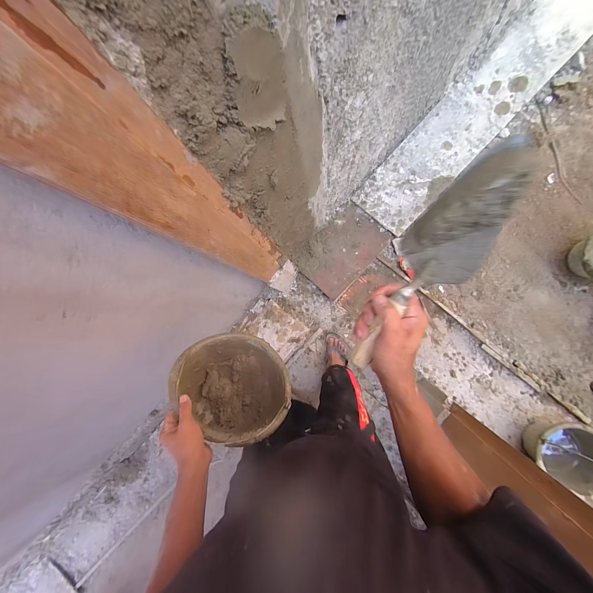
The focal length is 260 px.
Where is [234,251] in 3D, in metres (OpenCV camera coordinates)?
(-0.156, -0.114, 0.649)

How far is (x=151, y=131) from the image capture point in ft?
1.004

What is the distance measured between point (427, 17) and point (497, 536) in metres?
1.084

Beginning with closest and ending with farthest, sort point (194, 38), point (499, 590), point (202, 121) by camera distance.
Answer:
point (499, 590) < point (194, 38) < point (202, 121)

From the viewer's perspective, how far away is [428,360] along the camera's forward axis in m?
1.176

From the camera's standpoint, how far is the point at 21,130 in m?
0.217

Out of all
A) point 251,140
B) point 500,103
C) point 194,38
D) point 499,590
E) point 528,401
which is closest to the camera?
point 499,590

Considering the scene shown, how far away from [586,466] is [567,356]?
425 mm

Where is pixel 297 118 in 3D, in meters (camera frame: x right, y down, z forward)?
(0.003, -0.393, 0.568)

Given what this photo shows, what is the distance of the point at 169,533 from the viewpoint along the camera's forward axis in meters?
0.383

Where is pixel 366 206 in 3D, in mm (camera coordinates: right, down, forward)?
(340, -435, 1247)

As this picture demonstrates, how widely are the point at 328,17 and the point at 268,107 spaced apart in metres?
0.178

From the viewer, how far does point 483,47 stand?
1.130 m

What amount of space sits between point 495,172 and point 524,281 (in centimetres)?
121.3

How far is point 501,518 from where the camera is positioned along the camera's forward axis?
10.85 inches

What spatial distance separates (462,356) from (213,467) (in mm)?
1415

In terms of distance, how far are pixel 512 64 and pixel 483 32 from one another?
0.260m

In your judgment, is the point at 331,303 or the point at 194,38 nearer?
the point at 194,38

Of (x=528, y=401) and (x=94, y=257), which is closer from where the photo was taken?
(x=94, y=257)

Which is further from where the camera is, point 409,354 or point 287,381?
point 287,381

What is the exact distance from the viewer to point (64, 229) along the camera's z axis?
36.7cm

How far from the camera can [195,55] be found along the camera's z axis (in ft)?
1.122

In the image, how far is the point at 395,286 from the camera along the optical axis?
341 millimetres
